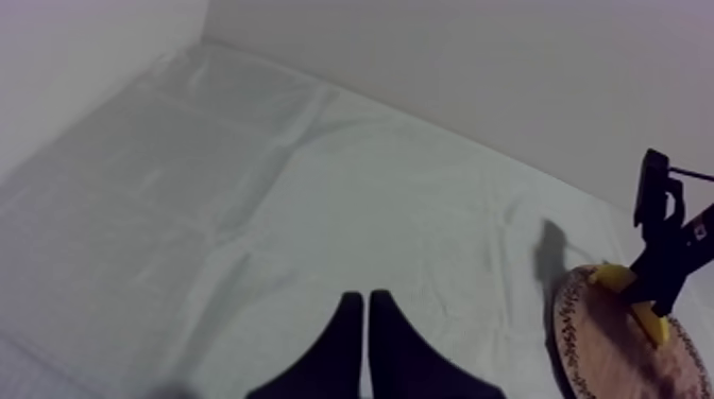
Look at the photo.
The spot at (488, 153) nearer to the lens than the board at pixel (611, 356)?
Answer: nope
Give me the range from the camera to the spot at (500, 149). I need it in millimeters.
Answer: about 671 mm
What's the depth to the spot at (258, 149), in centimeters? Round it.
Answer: about 47 cm
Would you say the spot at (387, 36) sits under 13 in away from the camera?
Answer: nope
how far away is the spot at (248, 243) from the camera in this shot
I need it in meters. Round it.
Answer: about 0.36 m
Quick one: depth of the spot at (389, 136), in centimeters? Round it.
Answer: about 58 cm
